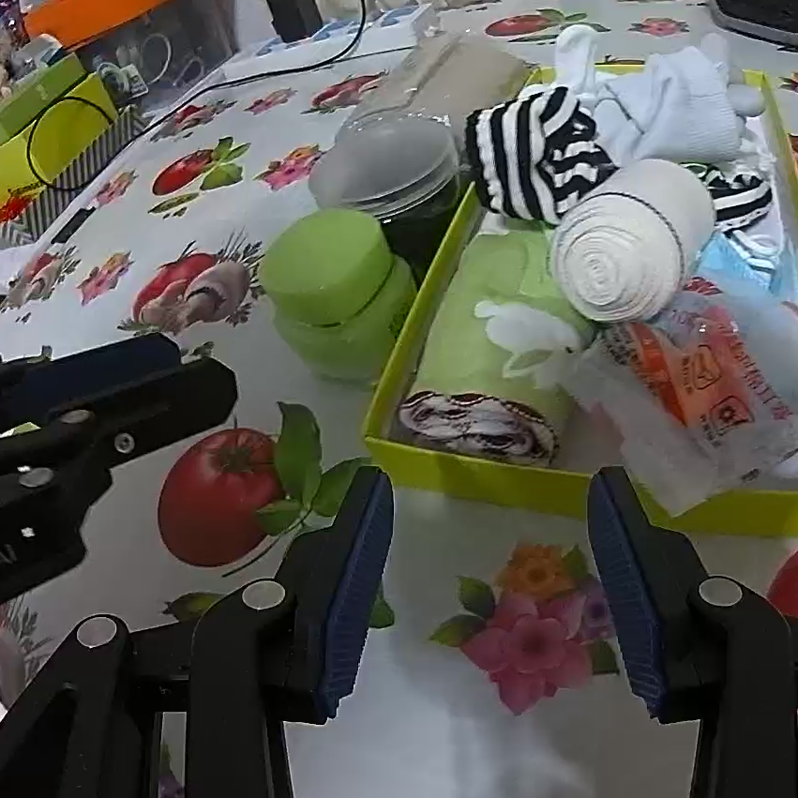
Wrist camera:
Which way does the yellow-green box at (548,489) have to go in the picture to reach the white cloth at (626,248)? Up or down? Up
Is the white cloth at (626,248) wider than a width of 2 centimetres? Yes
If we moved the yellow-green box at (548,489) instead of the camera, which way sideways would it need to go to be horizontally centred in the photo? Left
